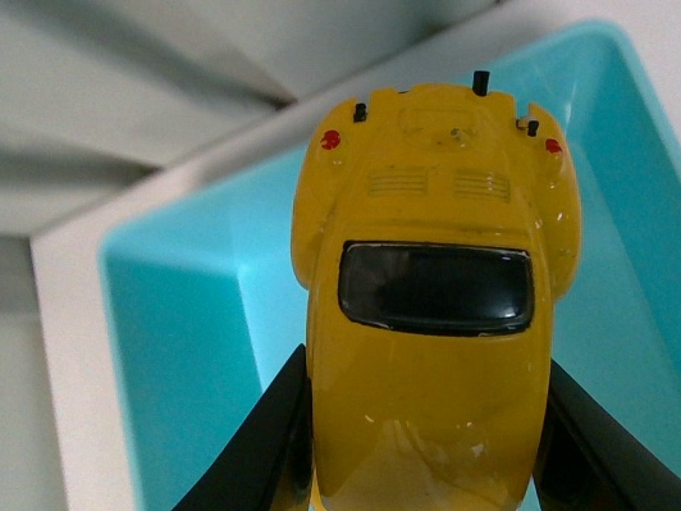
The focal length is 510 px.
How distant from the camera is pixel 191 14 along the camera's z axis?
0.720 feet

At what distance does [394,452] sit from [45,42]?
20.2 centimetres

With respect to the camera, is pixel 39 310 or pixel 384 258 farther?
pixel 39 310

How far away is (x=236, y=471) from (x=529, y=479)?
0.043 meters

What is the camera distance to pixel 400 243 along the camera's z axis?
70 millimetres

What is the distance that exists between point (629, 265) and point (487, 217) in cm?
21.8

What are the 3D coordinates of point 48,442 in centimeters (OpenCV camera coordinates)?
(-20.8, 13.3, 37.3)

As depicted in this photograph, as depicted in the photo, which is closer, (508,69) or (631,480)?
(631,480)

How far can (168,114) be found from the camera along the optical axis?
0.274m

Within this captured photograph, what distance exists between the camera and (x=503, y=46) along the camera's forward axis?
0.281 m

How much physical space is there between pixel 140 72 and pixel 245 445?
21.0 cm

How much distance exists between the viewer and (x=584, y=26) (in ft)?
0.575

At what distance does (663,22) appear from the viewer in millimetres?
257

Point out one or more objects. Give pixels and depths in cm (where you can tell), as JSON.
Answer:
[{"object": "yellow beetle toy", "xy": [429, 314], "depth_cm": 6.9}, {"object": "turquoise bin", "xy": [172, 352]}]

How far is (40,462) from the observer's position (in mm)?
364

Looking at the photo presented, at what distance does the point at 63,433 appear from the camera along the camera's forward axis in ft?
1.229

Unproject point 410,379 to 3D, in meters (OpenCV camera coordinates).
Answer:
(0.010, 0.017, 0.070)
